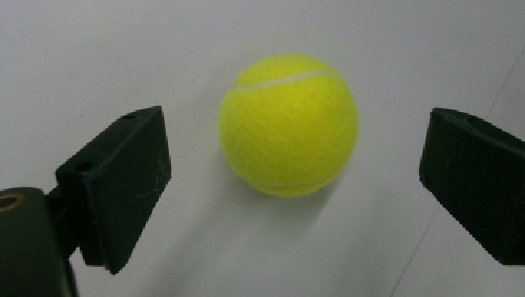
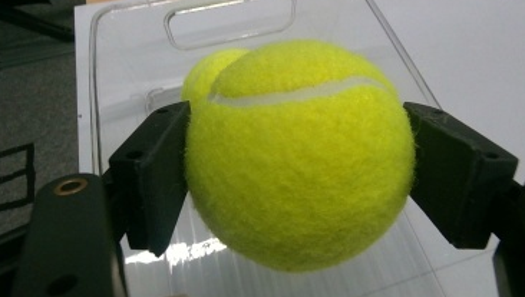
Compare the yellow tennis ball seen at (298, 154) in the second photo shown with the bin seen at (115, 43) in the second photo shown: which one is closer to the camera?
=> The yellow tennis ball
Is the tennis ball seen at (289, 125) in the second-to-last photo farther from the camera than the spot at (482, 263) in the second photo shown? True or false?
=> False
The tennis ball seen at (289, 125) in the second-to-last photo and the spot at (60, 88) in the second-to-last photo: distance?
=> 14 centimetres
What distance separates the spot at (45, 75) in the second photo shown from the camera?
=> 112 centimetres
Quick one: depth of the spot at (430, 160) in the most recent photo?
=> 9 centimetres
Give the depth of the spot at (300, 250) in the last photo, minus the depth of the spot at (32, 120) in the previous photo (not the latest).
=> -9 centimetres
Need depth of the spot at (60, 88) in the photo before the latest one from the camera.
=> 18 centimetres
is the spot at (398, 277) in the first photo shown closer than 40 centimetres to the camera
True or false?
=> True
